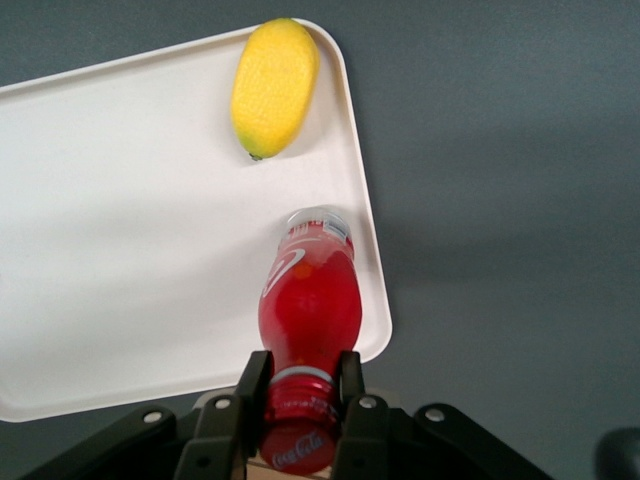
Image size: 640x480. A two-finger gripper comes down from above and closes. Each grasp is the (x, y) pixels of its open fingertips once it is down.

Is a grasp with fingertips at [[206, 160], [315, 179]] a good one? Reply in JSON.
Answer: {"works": false, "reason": "misses"}

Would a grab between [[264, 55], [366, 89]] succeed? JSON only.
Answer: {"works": false, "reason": "finger_hits_object"}

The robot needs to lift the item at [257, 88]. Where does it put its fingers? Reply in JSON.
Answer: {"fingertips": [[224, 80], [325, 114]]}

